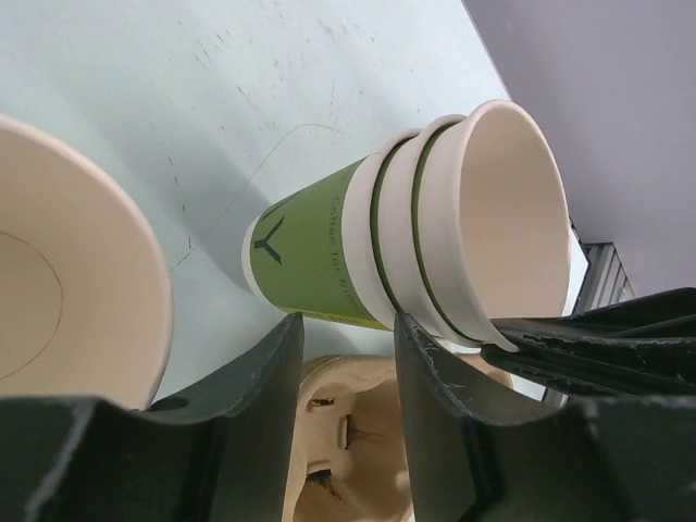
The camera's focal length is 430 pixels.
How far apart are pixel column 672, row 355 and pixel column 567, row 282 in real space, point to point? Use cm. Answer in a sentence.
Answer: Pixel column 567, row 282 lies at a distance from pixel column 672, row 355 of about 6.5 cm.
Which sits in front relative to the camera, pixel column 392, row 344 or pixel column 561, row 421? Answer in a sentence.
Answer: Comparing pixel column 392, row 344 with pixel column 561, row 421, the nearer to the camera is pixel column 561, row 421.
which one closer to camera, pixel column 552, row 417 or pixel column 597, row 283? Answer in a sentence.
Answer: Of pixel column 552, row 417 and pixel column 597, row 283, the shallower in depth is pixel column 552, row 417.
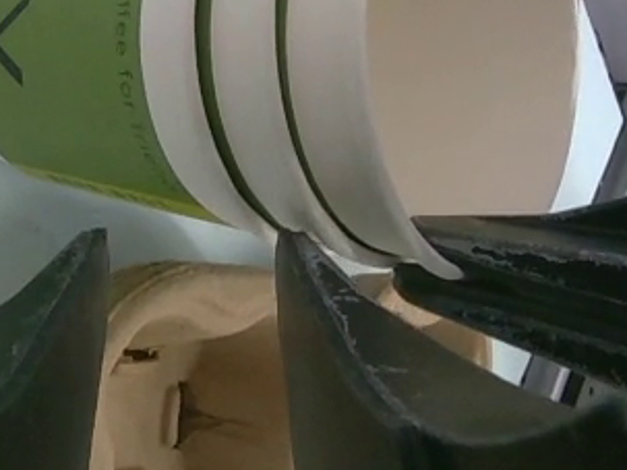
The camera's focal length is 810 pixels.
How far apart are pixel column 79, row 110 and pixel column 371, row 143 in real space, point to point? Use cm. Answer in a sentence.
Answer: Pixel column 371, row 143 lies at a distance from pixel column 79, row 110 of about 7.3 cm.
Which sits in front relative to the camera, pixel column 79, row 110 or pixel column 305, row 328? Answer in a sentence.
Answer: Comparing pixel column 79, row 110 with pixel column 305, row 328, the nearer to the camera is pixel column 305, row 328.
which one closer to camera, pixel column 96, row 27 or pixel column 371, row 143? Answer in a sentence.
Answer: Of pixel column 96, row 27 and pixel column 371, row 143, the shallower in depth is pixel column 371, row 143.
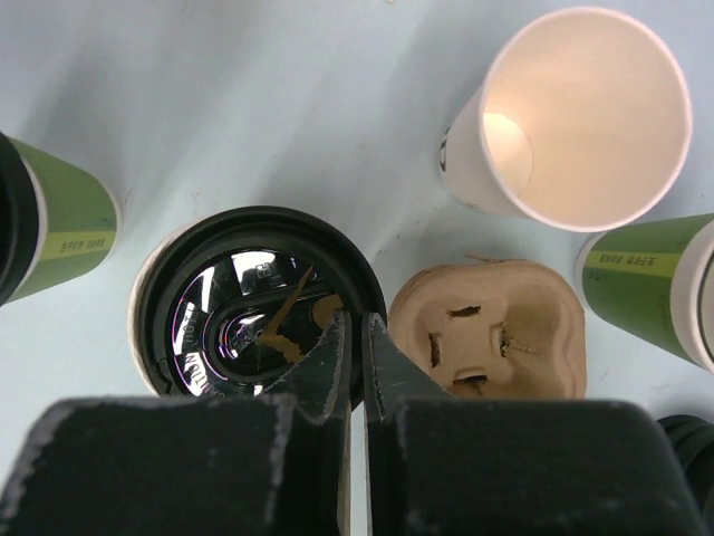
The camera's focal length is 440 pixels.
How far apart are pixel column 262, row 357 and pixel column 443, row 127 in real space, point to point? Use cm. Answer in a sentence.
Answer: Pixel column 443, row 127 lies at a distance from pixel column 262, row 357 of about 19.1 cm.
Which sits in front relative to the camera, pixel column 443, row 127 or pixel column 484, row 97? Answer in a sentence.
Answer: Comparing pixel column 443, row 127 with pixel column 484, row 97, the nearer to the camera is pixel column 484, row 97.
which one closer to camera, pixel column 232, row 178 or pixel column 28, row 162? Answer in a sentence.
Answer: Of pixel column 232, row 178 and pixel column 28, row 162, the shallower in depth is pixel column 28, row 162.
